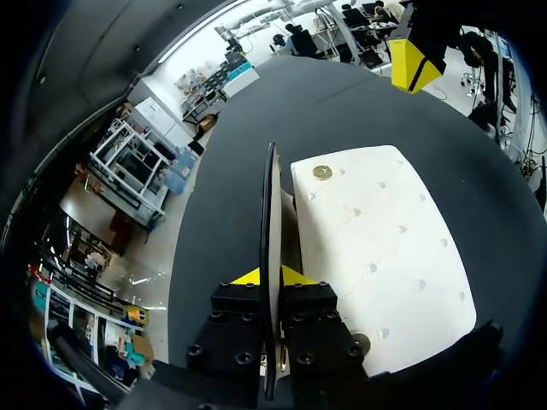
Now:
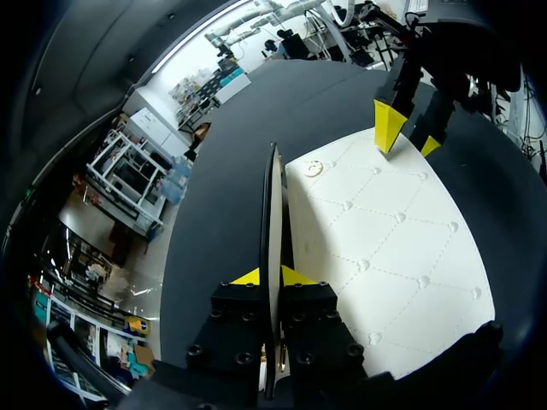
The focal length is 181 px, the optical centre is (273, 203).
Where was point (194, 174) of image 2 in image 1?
[201, 168]
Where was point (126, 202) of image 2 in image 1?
[128, 191]
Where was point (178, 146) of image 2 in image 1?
[182, 137]
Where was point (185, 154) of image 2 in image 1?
[189, 145]
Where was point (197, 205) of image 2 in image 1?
[206, 200]
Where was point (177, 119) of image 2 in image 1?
[182, 109]
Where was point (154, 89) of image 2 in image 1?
[159, 79]
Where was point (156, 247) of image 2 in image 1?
[157, 237]
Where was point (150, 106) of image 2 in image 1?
[155, 96]
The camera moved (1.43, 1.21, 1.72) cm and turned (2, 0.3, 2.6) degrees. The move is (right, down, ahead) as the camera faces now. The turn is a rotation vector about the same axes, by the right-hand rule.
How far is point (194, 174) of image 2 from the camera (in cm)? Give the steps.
Match in image 1: (201, 168)
Lens distortion: too large to triangulate
Estimated depth ≈ 59.7 cm
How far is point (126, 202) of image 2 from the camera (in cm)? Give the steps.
Match in image 1: (128, 191)
Lens distortion: too large to triangulate
Estimated depth ≈ 238.8 cm
